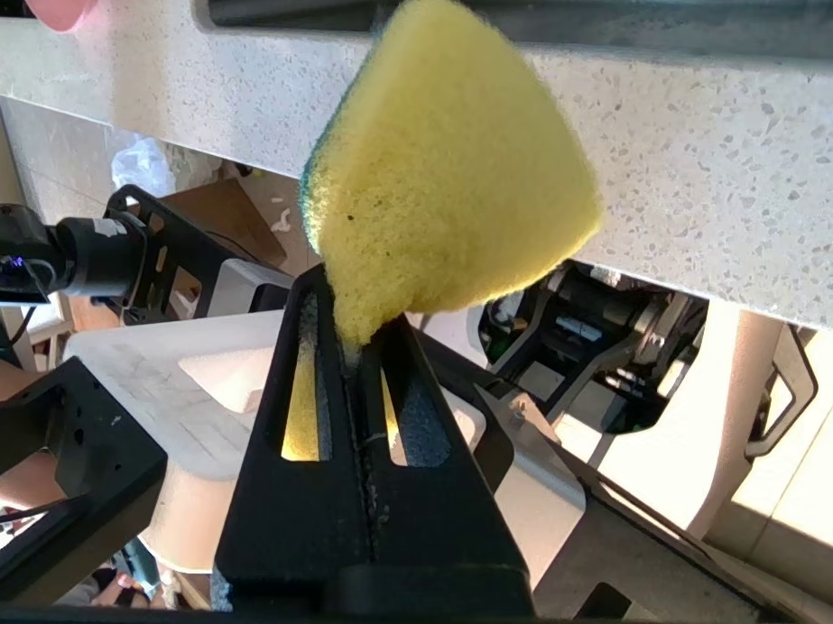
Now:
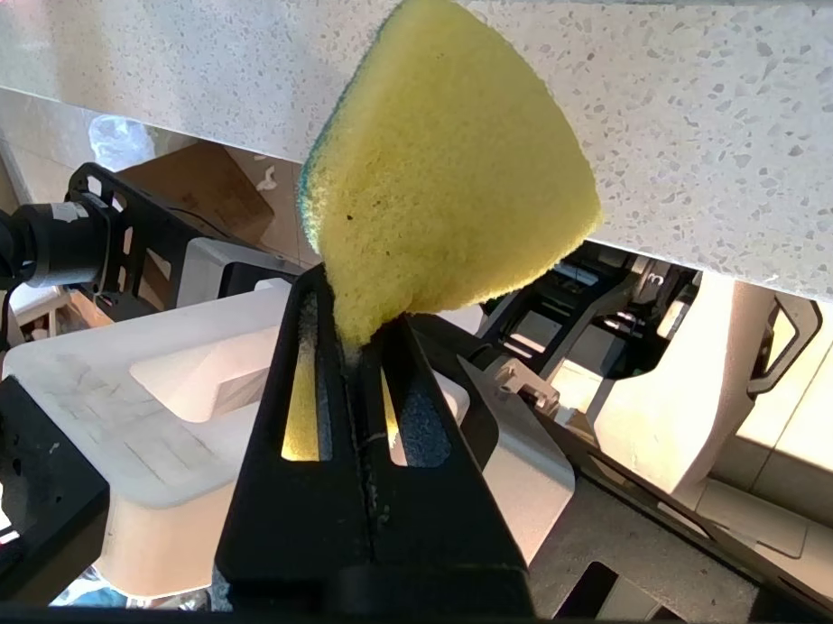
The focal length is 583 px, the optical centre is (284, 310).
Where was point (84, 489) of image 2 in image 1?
[143, 458]
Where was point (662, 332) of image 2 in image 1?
[662, 391]
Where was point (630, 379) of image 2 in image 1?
[630, 434]
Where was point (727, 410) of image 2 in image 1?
[726, 469]
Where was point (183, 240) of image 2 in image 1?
[217, 260]
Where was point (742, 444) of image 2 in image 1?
[739, 510]
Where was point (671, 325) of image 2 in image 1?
[670, 384]
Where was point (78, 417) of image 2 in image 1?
[136, 396]
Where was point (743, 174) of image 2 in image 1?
[748, 214]
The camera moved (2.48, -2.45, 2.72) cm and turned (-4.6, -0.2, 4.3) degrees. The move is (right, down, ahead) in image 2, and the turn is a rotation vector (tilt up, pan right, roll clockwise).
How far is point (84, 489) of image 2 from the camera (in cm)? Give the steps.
Same point in image 1: (143, 458)
Lens distortion: small
Without the rotation = (143, 458) rotated by (4.6, 0.2, -4.3) degrees = (157, 419)
Shift in x = 157 - 84 = 73 px
Pixels from centre = 157 - 284 = -127 px
Depth = (focal length * move right - pixels from centre * move ahead) / shift = (583 * 2.48 - (-127) * 2.72) / 73 = (1445.84 - (-345.44)) / 73 = 1791.28 / 73 = 24.5 cm
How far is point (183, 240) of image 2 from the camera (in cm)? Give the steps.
Same point in image 1: (217, 260)
Lens distortion: small
Without the rotation = (217, 260) rotated by (4.6, 0.2, -4.3) degrees = (213, 218)
Shift in x = 213 - 183 = 30 px
Pixels from centre = 213 - 284 = -71 px
Depth = (focal length * move right - pixels from centre * move ahead) / shift = (583 * 2.48 - (-71) * 2.72) / 30 = (1445.84 - (-193.12)) / 30 = 1638.96 / 30 = 54.6 cm
